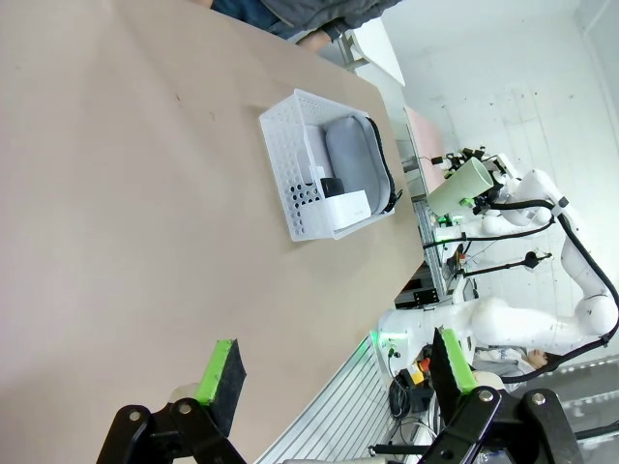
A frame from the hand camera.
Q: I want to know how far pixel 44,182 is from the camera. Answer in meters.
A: around 0.225 m
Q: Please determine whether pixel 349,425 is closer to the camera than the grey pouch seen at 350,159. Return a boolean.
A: false
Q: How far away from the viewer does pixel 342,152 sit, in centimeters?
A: around 63.4 cm
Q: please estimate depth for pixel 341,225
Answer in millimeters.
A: around 495 mm
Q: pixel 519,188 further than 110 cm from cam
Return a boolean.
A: false
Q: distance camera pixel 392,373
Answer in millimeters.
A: around 1021 mm
